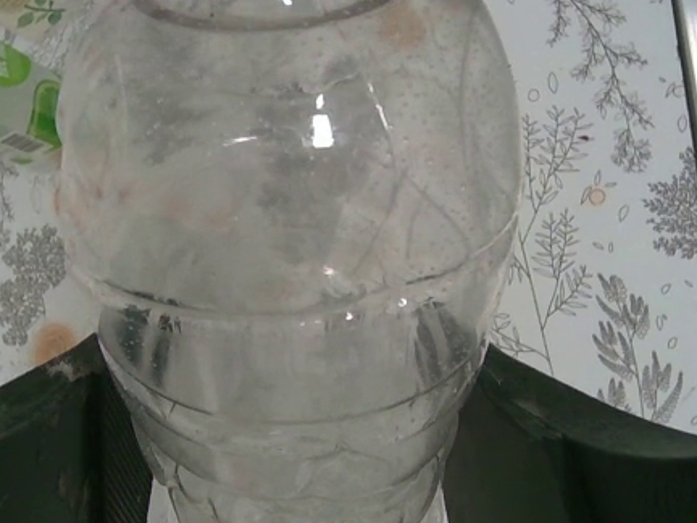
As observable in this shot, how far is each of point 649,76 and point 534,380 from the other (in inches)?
10.83

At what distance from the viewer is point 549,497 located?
7.9 cm

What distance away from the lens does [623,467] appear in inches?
2.52

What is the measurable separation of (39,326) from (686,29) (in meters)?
0.417

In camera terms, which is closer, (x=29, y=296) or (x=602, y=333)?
(x=602, y=333)

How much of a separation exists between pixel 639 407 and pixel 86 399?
0.921ft

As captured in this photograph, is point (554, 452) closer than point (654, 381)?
Yes

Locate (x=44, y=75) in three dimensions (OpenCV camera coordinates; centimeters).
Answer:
(-19.2, -11.8, 37.7)

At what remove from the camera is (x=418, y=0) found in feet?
1.120

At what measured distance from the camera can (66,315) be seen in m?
0.406

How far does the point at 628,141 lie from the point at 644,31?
0.189 feet

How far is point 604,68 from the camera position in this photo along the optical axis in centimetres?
33.0

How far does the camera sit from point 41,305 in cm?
41.2

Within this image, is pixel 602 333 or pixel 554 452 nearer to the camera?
pixel 554 452

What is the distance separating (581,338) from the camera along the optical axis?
31.7 centimetres

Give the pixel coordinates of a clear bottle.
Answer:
[296, 252]

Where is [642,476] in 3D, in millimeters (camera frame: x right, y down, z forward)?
(27, 20, 61)

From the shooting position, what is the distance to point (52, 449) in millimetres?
78
